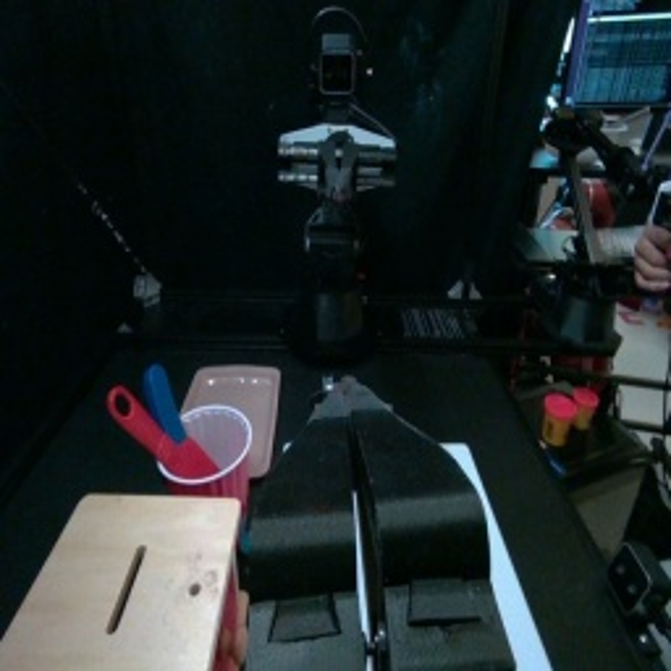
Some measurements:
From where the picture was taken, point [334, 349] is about 0.664 meters away.
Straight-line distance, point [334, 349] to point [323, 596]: 0.597 meters.
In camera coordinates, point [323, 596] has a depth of 0.067 meters.
